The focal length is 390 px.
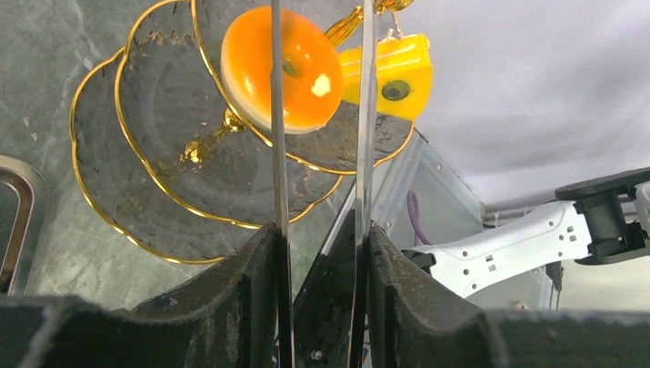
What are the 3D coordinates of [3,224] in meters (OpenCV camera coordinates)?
(-0.260, 0.033, 0.326)

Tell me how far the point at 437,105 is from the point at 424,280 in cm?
53.2

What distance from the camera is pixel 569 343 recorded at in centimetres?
3.1

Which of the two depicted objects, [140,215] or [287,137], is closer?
[287,137]

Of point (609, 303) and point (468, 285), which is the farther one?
point (609, 303)

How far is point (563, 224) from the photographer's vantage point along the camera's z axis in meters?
0.412

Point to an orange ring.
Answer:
[293, 68]

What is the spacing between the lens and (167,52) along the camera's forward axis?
0.298 m

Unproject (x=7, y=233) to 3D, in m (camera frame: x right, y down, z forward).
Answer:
(-0.257, 0.040, 0.326)

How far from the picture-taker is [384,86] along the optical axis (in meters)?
0.236

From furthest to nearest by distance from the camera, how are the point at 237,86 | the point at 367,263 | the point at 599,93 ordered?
the point at 599,93 → the point at 237,86 → the point at 367,263

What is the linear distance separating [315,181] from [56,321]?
30.2cm

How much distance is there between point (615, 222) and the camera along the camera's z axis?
1.345 ft

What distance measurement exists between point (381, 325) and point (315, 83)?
142 mm

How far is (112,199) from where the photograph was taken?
1.227 feet

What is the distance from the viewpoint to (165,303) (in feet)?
0.251

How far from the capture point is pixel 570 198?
0.429m

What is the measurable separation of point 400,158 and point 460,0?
24.2 centimetres
